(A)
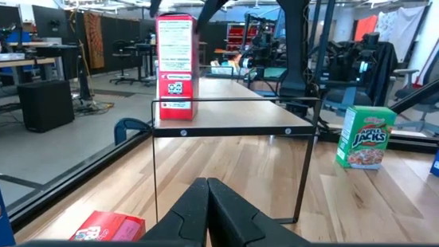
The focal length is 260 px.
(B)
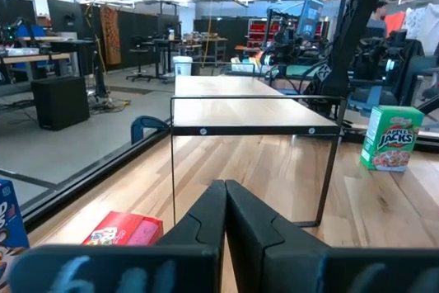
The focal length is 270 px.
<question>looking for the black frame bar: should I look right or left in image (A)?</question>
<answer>right</answer>
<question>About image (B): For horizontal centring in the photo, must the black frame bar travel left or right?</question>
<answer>left</answer>
